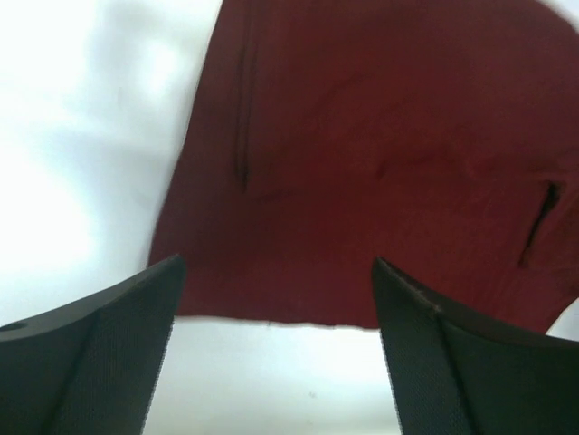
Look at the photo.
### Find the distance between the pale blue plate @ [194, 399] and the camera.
No pale blue plate in view, so I can't say.

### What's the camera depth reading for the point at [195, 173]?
Somewhere near 8.6in.

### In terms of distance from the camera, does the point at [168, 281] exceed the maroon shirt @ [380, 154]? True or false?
False.

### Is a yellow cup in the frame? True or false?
False.

